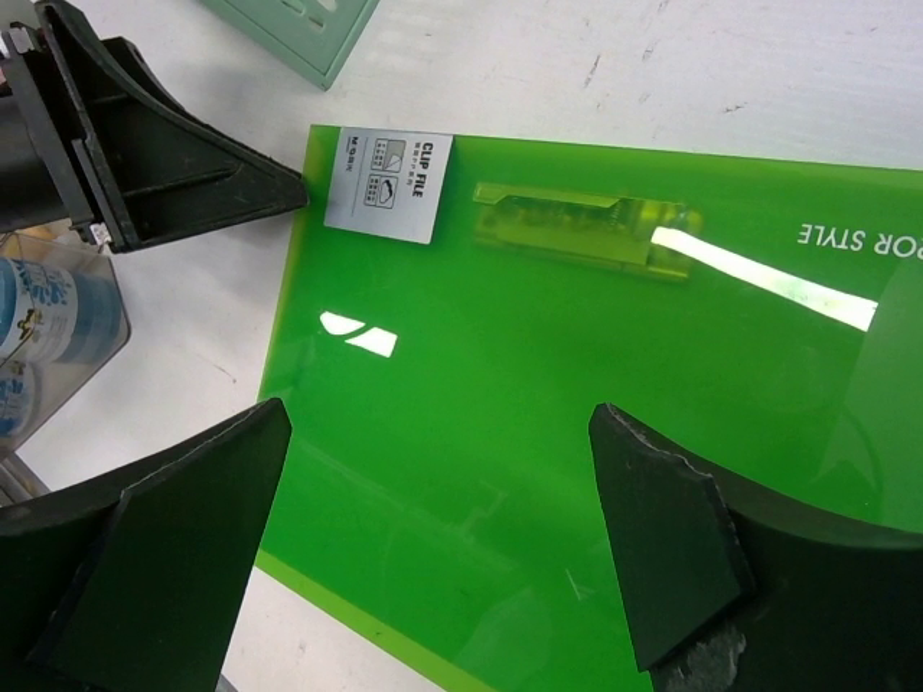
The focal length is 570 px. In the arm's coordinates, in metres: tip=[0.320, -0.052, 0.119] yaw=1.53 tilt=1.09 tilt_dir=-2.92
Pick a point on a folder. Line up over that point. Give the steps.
Folder: pixel (577, 362)
Spot straight below the gripper: (558, 423)
Error right in the image: about 0.009 m
Error up in the image: about 0.025 m
Image right, in the arm's axes = (cos(yaw), sin(yaw)) = (cos(1.53), sin(1.53)) = (0.041, 0.999)
Image up, in the arm's axes = (-sin(yaw), cos(yaw)) = (-0.999, 0.041)
Move = error right * image right + error up * image up = 0.009 * (0.041, 0.999) + 0.025 * (-0.999, 0.041) = (-0.025, 0.010) m
Goal = tip + move = (0.320, -0.052) + (-0.025, 0.010) = (0.295, -0.042) m
Length of the move = sqrt((-0.025)^2 + 0.010^2) = 0.027 m
Lined up before the move (within 0.02 m)? 0.027 >= 0.02, so no
